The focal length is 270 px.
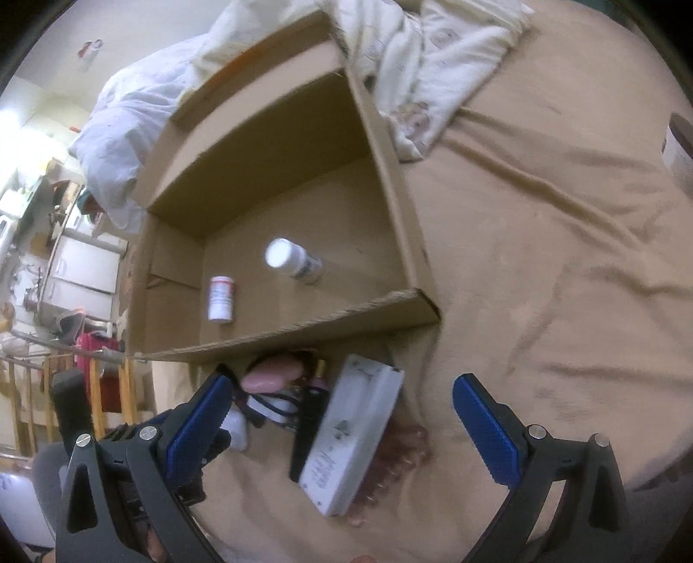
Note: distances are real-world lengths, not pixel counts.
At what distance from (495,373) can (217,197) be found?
1.017 ft

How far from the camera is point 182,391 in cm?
28.7

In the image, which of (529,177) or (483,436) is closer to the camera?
(483,436)

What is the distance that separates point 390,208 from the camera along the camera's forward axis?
102 mm

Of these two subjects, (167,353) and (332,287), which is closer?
(167,353)

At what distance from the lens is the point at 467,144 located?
0.621 ft

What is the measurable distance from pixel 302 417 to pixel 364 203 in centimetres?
18.6

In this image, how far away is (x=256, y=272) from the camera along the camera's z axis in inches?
10.48

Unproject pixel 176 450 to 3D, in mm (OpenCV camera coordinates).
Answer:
(-49, 44, 57)

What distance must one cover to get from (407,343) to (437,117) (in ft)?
0.682

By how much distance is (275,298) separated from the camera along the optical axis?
246mm

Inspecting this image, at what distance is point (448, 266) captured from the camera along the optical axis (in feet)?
0.593

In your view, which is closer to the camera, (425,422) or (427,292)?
(427,292)

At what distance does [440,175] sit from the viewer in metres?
0.201

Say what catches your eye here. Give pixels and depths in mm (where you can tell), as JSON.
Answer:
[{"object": "white bottle", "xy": [292, 258], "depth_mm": 194}, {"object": "open cardboard box", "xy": [390, 173], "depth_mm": 114}, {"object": "brown-lidded jar", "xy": [680, 147]}, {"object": "red-labelled pill bottle", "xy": [221, 298], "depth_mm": 255}]

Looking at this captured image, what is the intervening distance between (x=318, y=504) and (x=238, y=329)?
0.186 m

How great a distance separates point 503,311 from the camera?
0.509 ft

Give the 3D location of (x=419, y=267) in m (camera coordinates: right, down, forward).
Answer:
(0.031, -0.014, 0.108)
